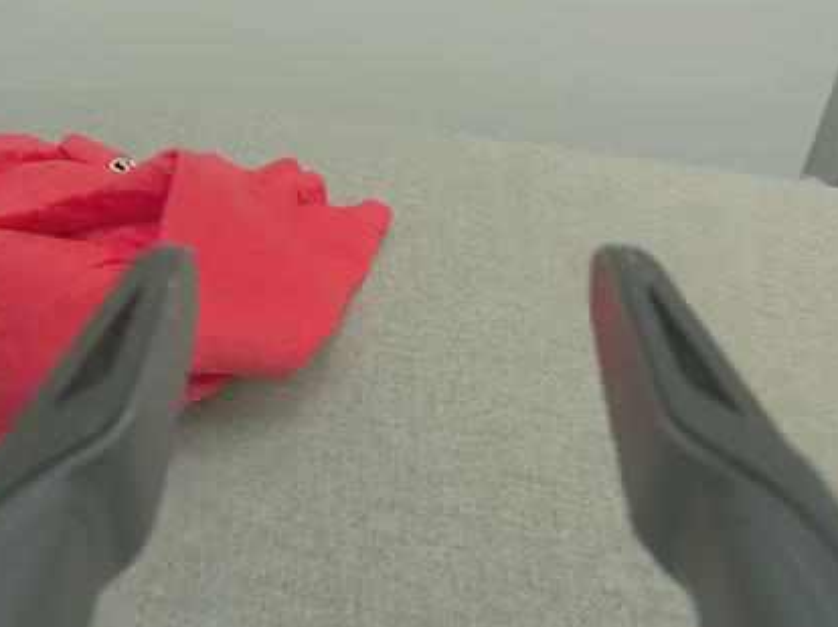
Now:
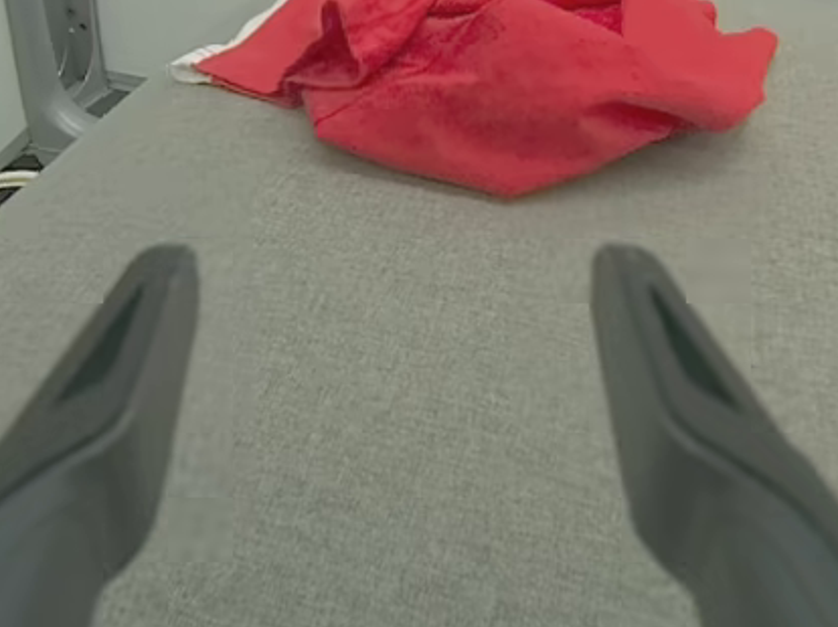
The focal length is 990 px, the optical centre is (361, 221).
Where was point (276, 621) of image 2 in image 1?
out of view
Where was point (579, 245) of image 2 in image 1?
hidden
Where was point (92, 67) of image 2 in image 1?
out of view
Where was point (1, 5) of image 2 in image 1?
out of view
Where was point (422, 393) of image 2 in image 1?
out of view
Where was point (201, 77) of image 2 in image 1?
out of view
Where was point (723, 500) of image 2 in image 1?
on the gripper
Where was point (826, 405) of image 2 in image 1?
out of view
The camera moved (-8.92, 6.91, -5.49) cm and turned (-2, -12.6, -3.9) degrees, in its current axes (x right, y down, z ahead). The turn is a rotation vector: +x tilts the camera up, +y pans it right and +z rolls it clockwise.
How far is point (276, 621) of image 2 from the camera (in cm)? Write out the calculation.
Same point in image 1: out of view, so can't triangulate
Estimated depth ~ 23.0 cm
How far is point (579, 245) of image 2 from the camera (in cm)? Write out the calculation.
Same point in image 1: hidden, so can't triangulate
Estimated depth ~ 32.6 cm
